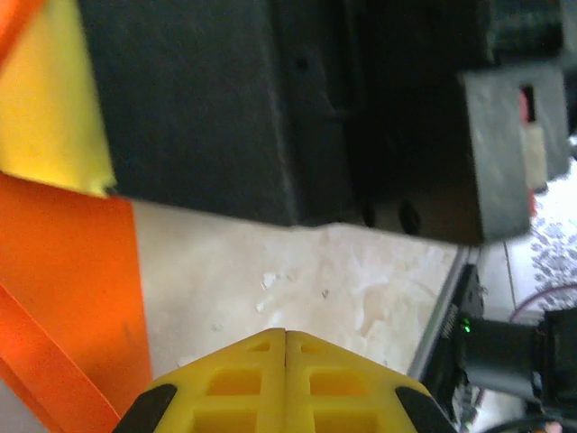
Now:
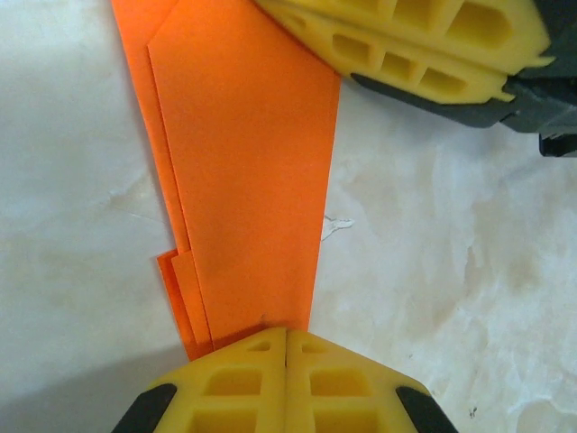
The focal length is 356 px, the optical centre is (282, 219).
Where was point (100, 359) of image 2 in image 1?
out of view
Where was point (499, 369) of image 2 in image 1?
[342, 259]
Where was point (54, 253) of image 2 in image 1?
out of view
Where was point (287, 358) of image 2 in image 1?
on the gripper
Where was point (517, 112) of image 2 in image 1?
moved
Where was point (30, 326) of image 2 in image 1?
out of view
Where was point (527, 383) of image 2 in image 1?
[367, 271]
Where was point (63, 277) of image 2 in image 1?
out of view
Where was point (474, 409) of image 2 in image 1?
[326, 291]
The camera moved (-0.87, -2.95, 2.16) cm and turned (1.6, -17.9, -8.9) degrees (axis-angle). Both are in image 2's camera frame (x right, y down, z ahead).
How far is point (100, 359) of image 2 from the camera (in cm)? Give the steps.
In image 1: out of view, so can't triangulate
Estimated depth ≈ 7.3 cm
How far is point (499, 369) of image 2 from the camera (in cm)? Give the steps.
In image 1: (342, 259)
Lens distortion: small
Corrected for the turn = (342, 259) rotated by (-1.6, 17.9, 8.9) degrees = (458, 293)
Parallax in y = 293 - 369 = -76 px
Pixels from centre = 293 - 219 = 74 px
Depth = (focal length · move down - pixels from centre · move ahead) / parallax = (356 · (-2.95) - 74 · 2.16) / (-76) = (-1050.2 - 159.84) / (-76) = -1210.04 / (-76) = 15.9 cm
